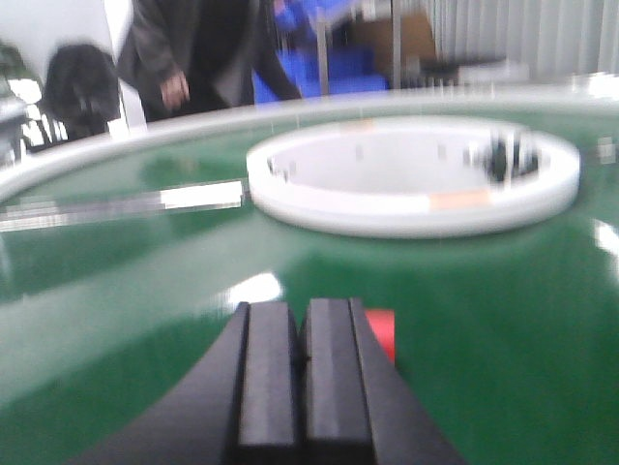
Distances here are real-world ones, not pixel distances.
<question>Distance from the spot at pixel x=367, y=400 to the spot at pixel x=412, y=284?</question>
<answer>17.0 inches</answer>
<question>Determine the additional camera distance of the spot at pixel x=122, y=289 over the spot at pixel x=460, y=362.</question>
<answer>6.7 inches</answer>
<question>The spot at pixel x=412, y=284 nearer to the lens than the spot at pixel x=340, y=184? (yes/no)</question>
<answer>yes</answer>
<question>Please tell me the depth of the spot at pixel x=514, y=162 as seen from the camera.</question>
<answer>37.1 inches</answer>
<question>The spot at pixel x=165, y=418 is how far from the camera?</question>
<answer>3.2 inches</answer>
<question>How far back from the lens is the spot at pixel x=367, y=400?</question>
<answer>3.4 inches</answer>
